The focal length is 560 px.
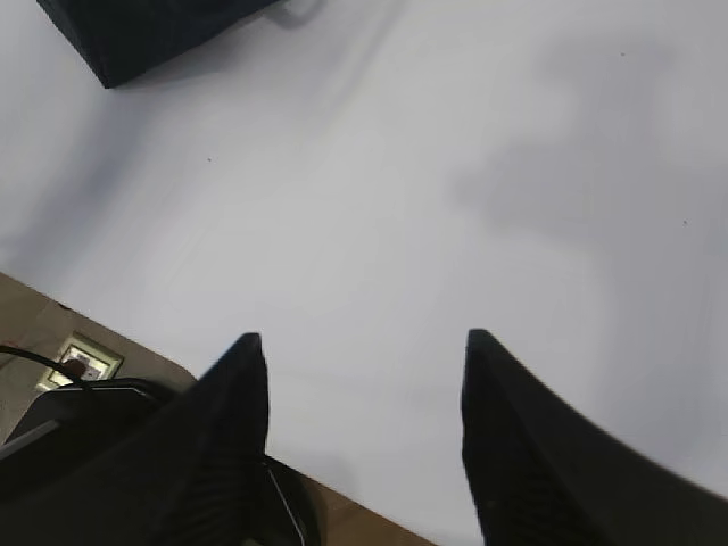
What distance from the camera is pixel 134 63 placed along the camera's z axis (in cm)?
44.0

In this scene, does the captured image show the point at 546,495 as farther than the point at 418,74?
No

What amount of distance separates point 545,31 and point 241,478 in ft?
1.52

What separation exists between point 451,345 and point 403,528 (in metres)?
0.13

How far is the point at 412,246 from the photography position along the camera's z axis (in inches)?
16.58

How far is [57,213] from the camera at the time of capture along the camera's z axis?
426mm

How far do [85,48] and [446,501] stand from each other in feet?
1.33

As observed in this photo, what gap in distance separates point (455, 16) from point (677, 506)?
18.41 inches

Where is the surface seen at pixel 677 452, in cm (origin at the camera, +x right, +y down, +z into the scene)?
(21.3, 13.7, 38.5)

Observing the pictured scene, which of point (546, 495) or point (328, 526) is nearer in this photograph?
point (546, 495)

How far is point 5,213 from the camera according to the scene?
0.43m

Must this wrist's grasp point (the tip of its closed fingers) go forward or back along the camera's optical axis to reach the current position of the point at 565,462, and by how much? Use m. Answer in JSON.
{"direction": "back", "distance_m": 0.049}

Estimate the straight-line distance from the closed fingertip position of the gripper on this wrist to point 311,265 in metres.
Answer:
0.30

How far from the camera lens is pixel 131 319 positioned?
40.7cm

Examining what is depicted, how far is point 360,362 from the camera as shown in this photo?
1.312ft

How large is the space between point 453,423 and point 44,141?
37.7cm

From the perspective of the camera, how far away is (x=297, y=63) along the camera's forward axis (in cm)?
46.0

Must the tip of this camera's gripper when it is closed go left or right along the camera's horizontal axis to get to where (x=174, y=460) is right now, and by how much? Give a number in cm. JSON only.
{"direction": "left", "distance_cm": 2.4}

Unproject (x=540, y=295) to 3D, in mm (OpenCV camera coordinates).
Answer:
(128, 32, 412)

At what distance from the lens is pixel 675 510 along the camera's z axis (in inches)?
2.40

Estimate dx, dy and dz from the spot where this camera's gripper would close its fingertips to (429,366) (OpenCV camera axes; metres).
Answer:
(0.046, 0.057, 0.278)

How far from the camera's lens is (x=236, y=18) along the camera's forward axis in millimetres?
466

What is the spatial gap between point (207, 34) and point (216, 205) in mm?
147

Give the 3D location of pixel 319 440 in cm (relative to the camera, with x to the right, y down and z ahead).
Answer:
(-3.3, 13.0, 38.6)
